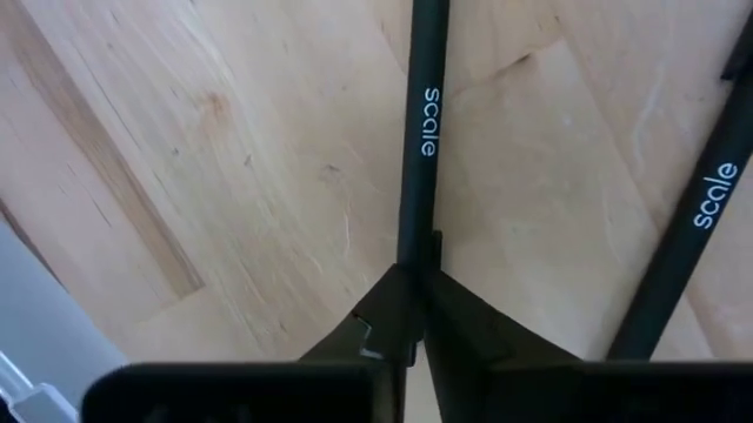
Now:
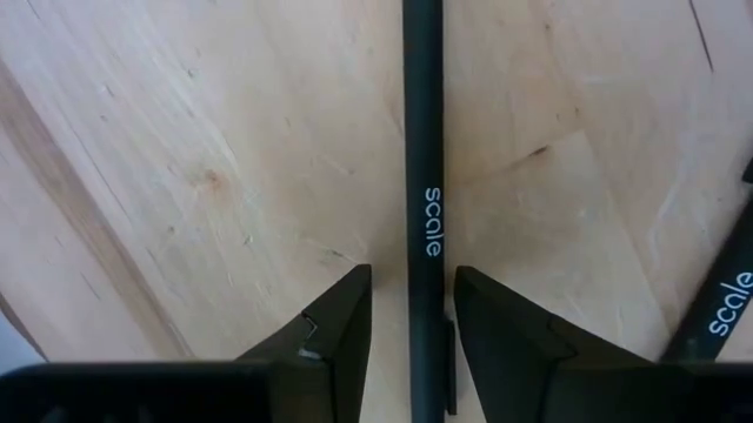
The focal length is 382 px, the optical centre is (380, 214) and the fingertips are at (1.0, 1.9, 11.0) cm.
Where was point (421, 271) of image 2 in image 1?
[414, 176]
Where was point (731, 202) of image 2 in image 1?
[711, 102]
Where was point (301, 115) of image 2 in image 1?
[297, 35]
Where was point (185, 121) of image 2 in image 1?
[187, 45]
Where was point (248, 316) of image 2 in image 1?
[250, 235]
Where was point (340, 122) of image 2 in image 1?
[333, 40]
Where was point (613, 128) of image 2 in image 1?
[594, 32]
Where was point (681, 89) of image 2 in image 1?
out of view
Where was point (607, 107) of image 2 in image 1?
[586, 13]
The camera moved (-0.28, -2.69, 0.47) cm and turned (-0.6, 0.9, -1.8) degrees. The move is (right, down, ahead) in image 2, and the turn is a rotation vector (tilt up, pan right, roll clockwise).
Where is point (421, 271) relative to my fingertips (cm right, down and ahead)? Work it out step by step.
In image 1: (414, 176)
Lens distortion: small
With the camera's turn undone = (414, 176) rotated by (0.6, -0.9, 1.8) degrees = (409, 173)
Shift in y = 173 - 271 = -98 px
Pixels from centre = 173 - 214 = -41 px
Depth = (focal length · move down - pixels from centre · move ahead) / shift = (382 · (-2.69) - (-41) · 0.47) / (-98) = (-1027.58 - (-19.27)) / (-98) = -1008.31 / (-98) = 10.3 cm
Right of the camera = (x - centre x) · depth / focal length = (421 - 380) · 10.3 / 382 = 1.1 cm
Down from the camera = (y - centre y) · depth / focal length = (271 - 214) · 10.3 / 382 = 1.5 cm
From the fingertips = (right, down, depth) - fingertips = (1.1, 1.5, 10.3) - (1.0, 1.9, 11.0) = (0.1, -0.4, -0.7) cm
Between the fingers? yes
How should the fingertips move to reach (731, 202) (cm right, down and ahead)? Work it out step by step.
In image 1: (711, 102)
Lens distortion: small
With the camera's turn undone = (711, 102) rotated by (0.6, -0.9, 1.8) degrees = (705, 109)
Shift in y = 109 - 202 = -93 px
Pixels from centre = 109 - 214 = -105 px
Depth = (focal length · move down - pixels from centre · move ahead) / shift = (382 · (-2.69) - (-105) · 0.47) / (-93) = (-1027.58 - (-49.35)) / (-93) = -978.23 / (-93) = 10.5 cm
Right of the camera ≈ 9.8 cm
Down from the camera ≈ -0.3 cm
From the fingertips = (right, down, depth) - fingertips = (9.8, -0.3, 10.5) - (1.0, 1.9, 11.0) = (8.8, -2.2, -0.5) cm
Between the fingers? no
